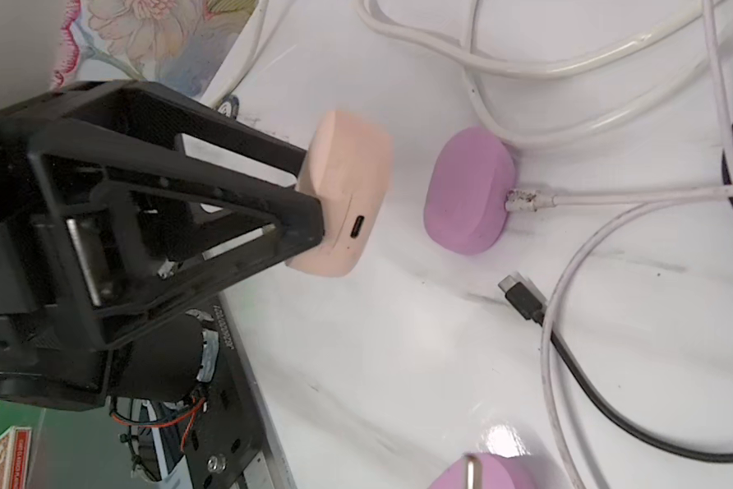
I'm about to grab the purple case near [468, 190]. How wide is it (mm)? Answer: 42 mm, roughly.
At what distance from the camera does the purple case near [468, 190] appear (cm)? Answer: The purple case near [468, 190] sits about 27.0 cm away.
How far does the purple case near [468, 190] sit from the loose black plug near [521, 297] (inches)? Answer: They're about 2.2 in apart.
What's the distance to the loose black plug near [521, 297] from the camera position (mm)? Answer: Somewhere near 257 mm.
